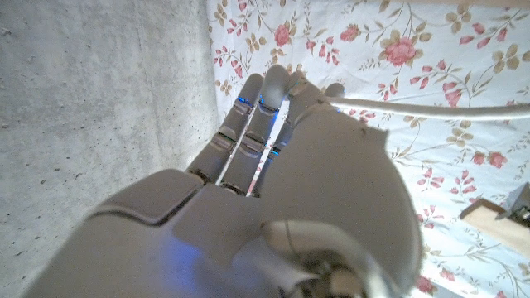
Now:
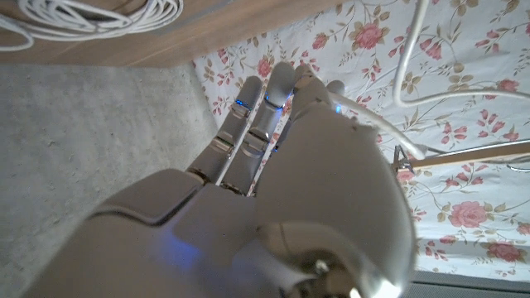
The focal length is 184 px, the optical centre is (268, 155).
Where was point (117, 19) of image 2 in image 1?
out of view
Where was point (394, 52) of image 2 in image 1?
[416, 80]
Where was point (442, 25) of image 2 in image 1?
[473, 74]
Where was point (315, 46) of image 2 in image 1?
[342, 37]
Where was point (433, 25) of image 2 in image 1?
[465, 70]
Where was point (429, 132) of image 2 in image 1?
[411, 169]
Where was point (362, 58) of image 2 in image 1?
[384, 72]
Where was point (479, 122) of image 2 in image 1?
[457, 179]
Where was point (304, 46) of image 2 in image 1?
[332, 31]
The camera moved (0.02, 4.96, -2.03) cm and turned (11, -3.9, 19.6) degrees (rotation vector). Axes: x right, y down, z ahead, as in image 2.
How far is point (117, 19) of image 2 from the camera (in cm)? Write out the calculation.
Same point in image 1: out of view, so can't triangulate
Depth: about 26.5 cm
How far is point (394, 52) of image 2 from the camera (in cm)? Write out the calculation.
Same point in image 1: (416, 80)
Lens distortion: small, but non-square pixels can throw off triangulation
Depth: about 48.6 cm
